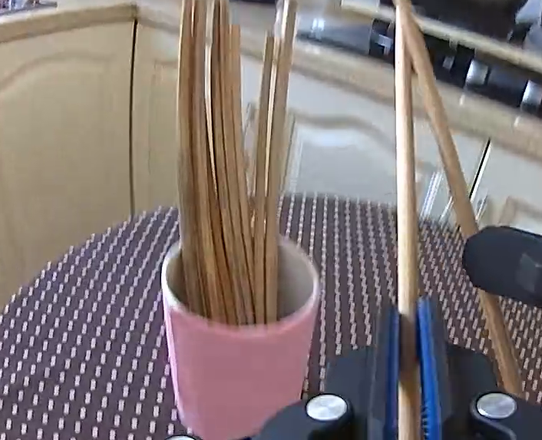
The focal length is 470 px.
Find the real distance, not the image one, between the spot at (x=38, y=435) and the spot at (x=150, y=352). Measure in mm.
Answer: Roughly 101 mm.
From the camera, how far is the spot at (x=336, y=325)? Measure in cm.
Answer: Roughly 34.9 cm.
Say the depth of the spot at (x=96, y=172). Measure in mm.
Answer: Roughly 1049 mm.
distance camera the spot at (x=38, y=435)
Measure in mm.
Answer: Roughly 239 mm.
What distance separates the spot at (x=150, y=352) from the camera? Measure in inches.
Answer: Roughly 12.2 in.
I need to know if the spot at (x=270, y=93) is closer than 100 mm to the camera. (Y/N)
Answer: N.
